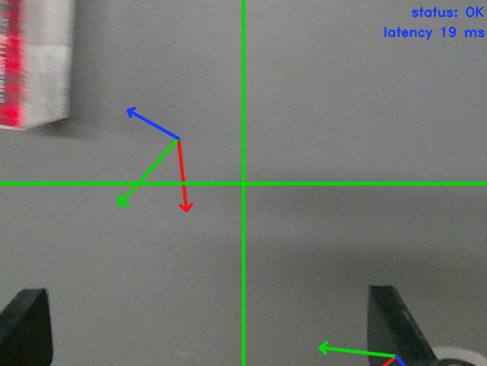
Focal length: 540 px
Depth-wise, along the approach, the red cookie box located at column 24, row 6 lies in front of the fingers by 31.2 cm.
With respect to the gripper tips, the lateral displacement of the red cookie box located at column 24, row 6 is 17.1 cm left.
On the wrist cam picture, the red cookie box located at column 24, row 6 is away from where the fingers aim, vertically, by 9.6 cm up.
